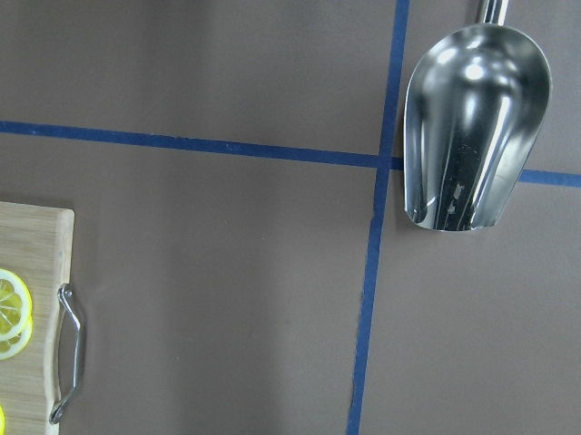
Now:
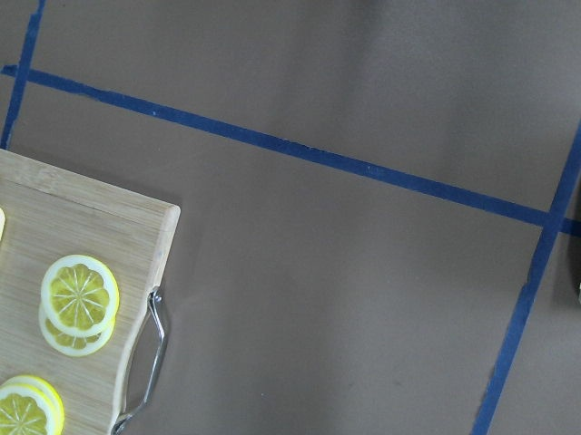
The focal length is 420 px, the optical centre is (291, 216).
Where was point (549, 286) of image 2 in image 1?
[392, 216]
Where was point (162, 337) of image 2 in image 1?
[78, 327]
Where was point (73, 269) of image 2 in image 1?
out of view
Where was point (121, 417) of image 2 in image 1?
[57, 404]
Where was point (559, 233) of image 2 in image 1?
[390, 170]
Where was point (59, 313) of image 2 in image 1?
out of view
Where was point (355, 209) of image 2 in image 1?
[224, 183]
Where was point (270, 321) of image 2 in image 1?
[172, 293]
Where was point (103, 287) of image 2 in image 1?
[14, 292]
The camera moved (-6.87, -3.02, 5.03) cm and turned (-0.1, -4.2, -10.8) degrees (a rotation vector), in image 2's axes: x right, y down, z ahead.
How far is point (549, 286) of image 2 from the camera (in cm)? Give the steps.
Match in image 1: (392, 216)
Lens distortion: small
Without the rotation = (392, 216) rotated by (0.1, 4.2, 10.8) degrees = (423, 238)
Disparity in x = 423 - 549 = -126 px
Pixels from centre = 423 - 291 = 132 px
Depth = (focal length * move right - pixels from centre * move ahead) / disparity = (420 * (-6.87) - 132 * 5.03) / (-126) = (-2885.4 - 663.96) / (-126) = -3549.36 / (-126) = 28.2 cm
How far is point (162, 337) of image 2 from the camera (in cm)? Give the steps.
Match in image 1: (78, 327)
Lens distortion: small
Without the rotation = (78, 327) rotated by (0.1, 4.2, 10.8) degrees = (99, 285)
Disparity in x = 99 - 162 = -63 px
Pixels from centre = 99 - 291 = -192 px
Depth = (focal length * move right - pixels from centre * move ahead) / disparity = (420 * (-6.87) - (-192) * 5.03) / (-63) = (-2885.4 - (-965.76)) / (-63) = -1919.64 / (-63) = 30.5 cm
